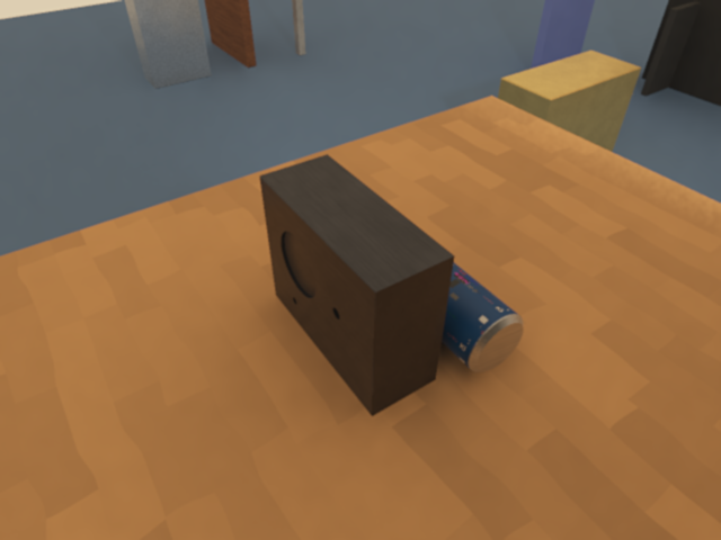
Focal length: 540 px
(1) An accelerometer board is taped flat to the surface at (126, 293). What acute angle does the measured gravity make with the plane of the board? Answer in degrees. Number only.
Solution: 90
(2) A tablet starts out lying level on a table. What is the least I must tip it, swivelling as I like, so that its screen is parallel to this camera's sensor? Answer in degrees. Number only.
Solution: 49
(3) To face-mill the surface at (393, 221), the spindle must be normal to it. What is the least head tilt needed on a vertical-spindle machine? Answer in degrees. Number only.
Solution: 0
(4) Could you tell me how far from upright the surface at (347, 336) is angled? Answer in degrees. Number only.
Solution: 0
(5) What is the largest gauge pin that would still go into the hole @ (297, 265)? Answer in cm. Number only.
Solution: 5
